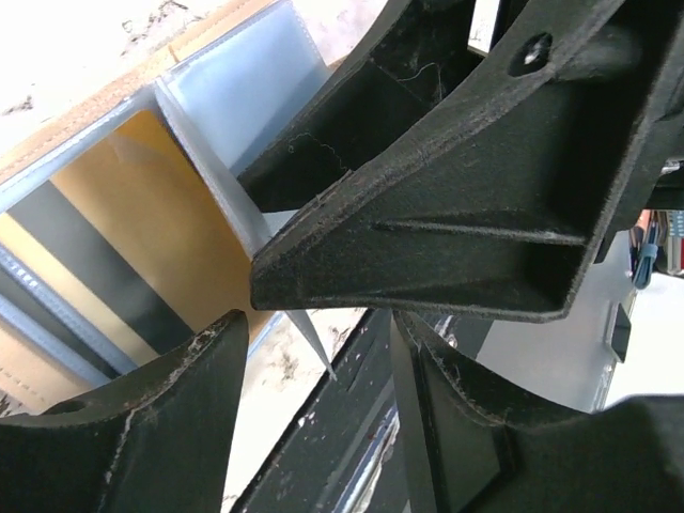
Of the pair the surface at (89, 142) and the surface at (262, 401), the one farther out is the surface at (262, 401).
Checking the surface at (668, 379) against the surface at (176, 453), the farther from the camera turns out to be the surface at (668, 379).
Of the surface at (647, 124) and the surface at (90, 111), the camera is farther from the surface at (90, 111).
From the viewpoint of this photo, the surface at (76, 42) is 130 mm away.
Between the surface at (90, 111) and the surface at (176, 453), the distance is 103 mm.
